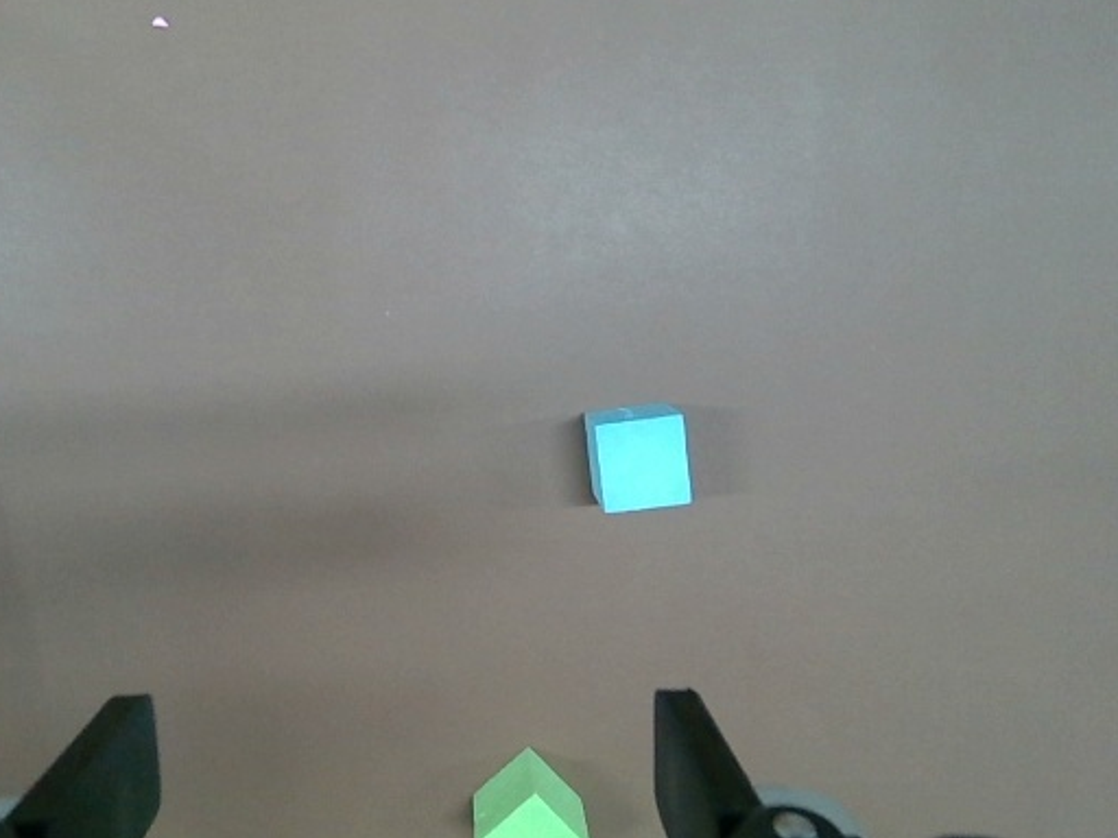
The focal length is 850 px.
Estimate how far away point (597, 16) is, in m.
0.577
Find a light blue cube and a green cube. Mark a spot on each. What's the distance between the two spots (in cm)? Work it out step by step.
Light blue cube: pixel (640, 459), depth ≈ 55.6 cm
Green cube: pixel (529, 815), depth ≈ 59.5 cm
Gap in the image plane ≈ 26.5 cm
Depth gap = 59.5 - 55.6 = 3.9 cm
Straight-line distance = sqrt(gap in the image plane^2 + depth gap^2) = sqrt(26.5^2 + 3.9^2) = 26.8 cm
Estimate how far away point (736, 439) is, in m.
0.612
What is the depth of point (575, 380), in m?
0.610
